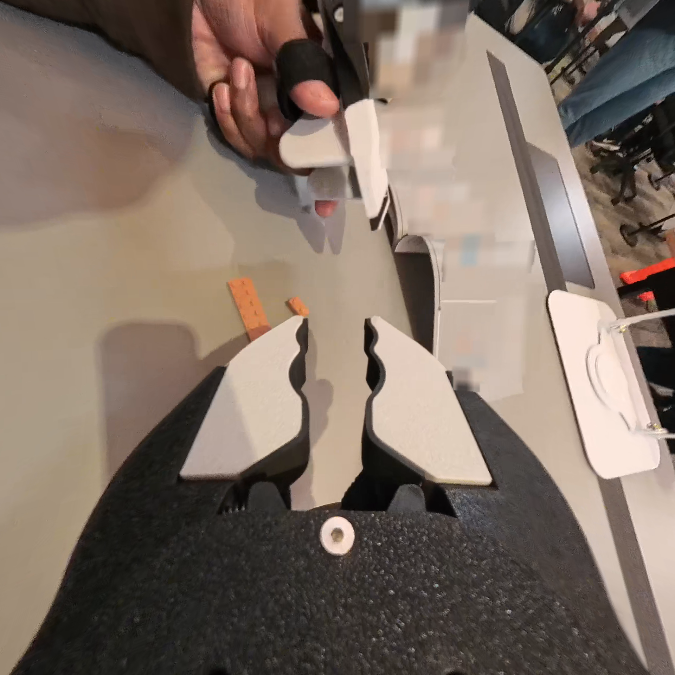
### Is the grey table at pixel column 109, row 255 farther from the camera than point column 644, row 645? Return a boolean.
false

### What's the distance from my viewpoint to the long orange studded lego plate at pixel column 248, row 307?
19.9 cm

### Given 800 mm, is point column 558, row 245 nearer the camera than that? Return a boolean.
true

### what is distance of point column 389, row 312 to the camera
25.3 cm

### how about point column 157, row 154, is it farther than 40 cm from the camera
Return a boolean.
false

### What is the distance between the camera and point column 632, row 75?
120.1 cm

